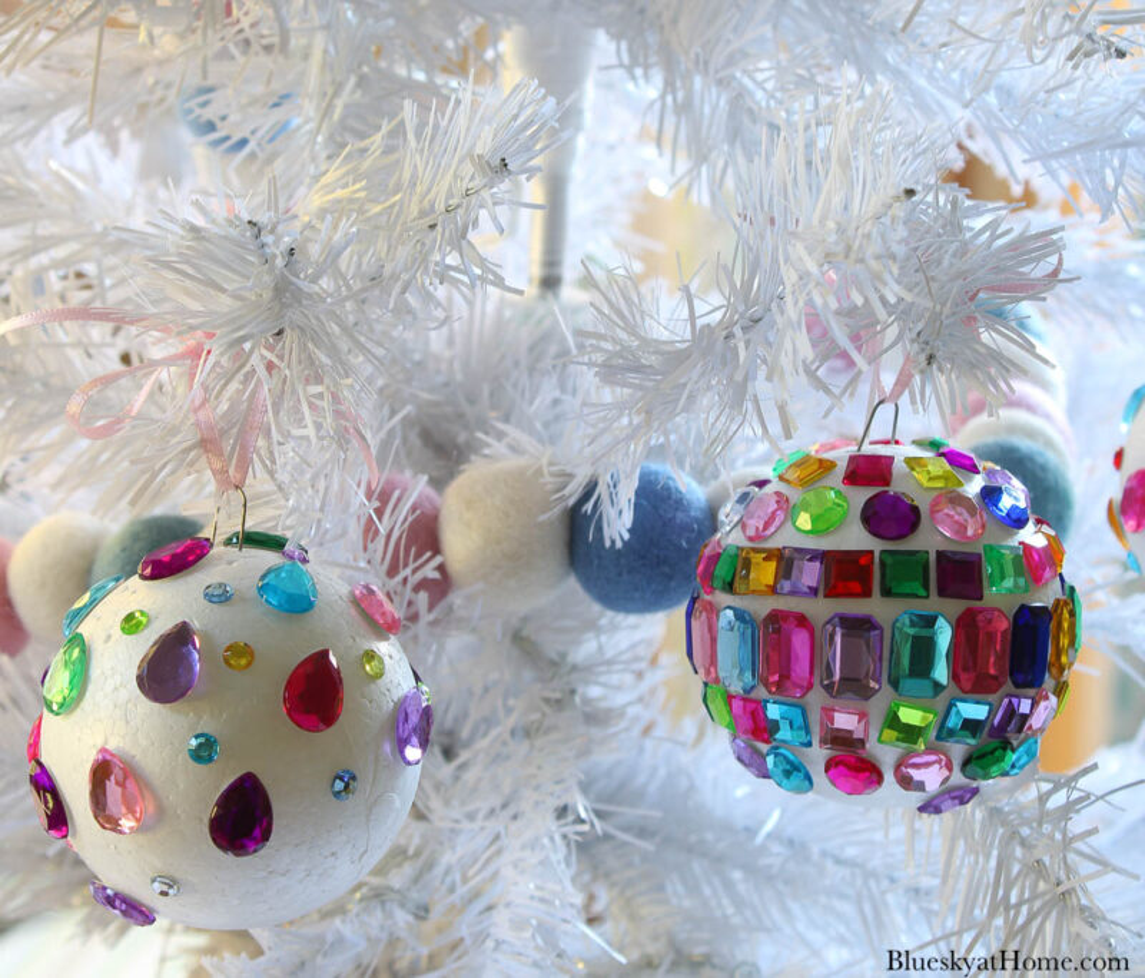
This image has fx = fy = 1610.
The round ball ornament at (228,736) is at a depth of 29.5 cm.
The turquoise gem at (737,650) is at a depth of 31.9 cm.
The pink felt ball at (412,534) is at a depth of 37.7 cm.
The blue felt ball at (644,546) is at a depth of 36.6 cm.
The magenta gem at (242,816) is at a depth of 29.3 cm.
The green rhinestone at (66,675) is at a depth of 30.7 cm.
